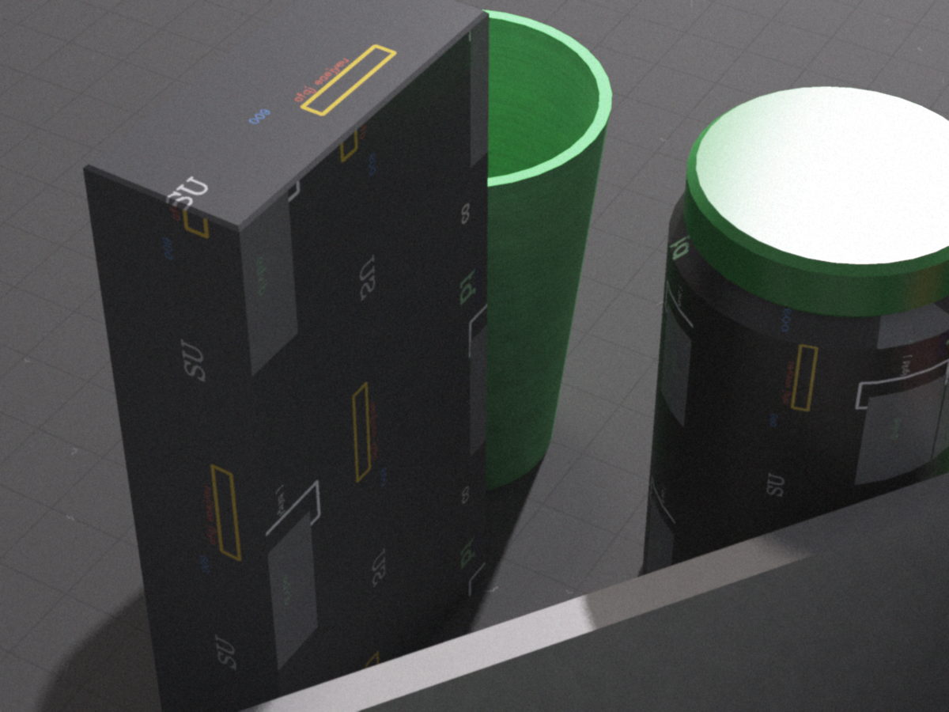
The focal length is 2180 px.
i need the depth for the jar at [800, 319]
Around 0.473m.

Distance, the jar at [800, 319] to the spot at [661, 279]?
Around 0.201m.

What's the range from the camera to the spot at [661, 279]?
Around 0.673m.

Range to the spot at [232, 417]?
Around 0.442m.

